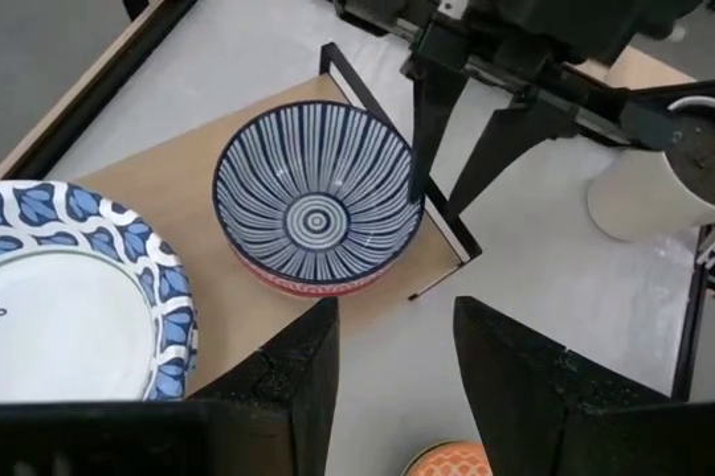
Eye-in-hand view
Robot, is the white pot at 653,173 under 30 in from your finger tips? Yes.
